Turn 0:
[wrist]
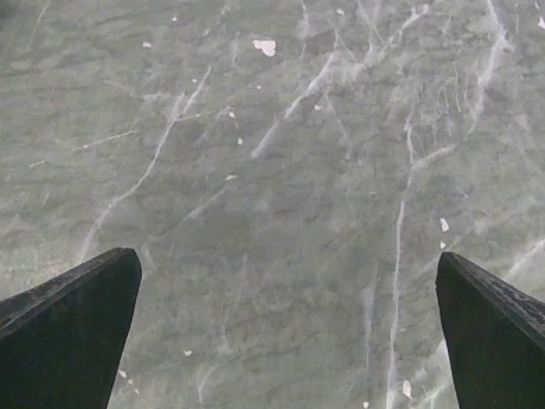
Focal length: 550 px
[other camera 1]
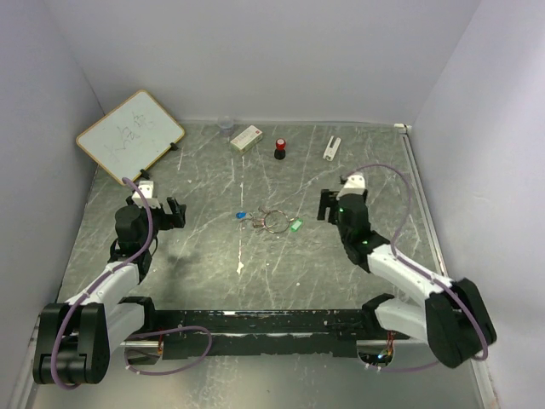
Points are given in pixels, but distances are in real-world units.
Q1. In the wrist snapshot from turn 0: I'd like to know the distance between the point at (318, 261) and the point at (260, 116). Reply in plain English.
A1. Taking depth into account, the point at (318, 261) and the point at (260, 116) are 3.2 inches apart.

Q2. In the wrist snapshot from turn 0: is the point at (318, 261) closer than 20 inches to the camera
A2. Yes

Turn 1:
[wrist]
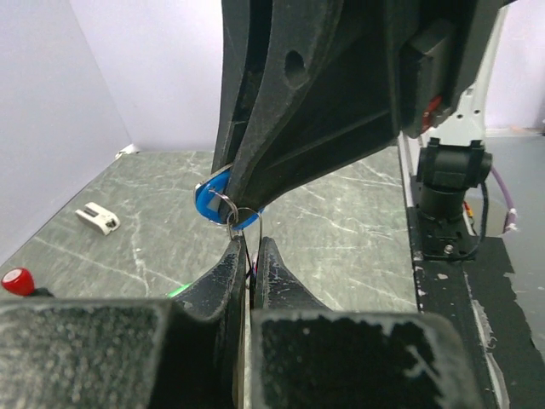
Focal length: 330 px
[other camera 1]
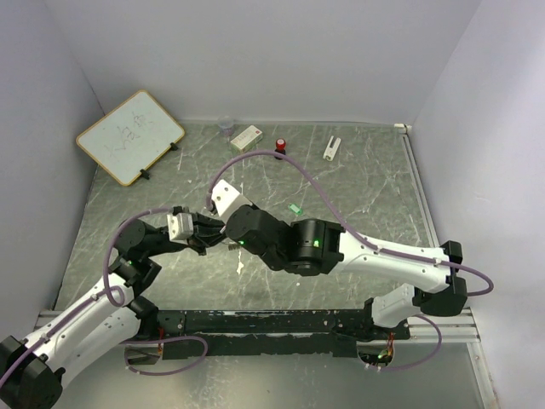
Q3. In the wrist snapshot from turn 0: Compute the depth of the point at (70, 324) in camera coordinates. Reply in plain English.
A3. The estimated depth of the point at (70, 324) from the camera is 4.3 inches.

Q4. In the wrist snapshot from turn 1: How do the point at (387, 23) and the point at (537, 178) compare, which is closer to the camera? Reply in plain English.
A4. Of the two, the point at (387, 23) and the point at (537, 178), the one nearest the camera is the point at (387, 23).

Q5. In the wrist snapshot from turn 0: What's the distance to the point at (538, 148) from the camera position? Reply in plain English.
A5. The camera sees the point at (538, 148) at a depth of 11.6 inches.

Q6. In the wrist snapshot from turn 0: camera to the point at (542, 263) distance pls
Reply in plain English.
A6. Measured from the camera, the point at (542, 263) is 10.5 inches away.

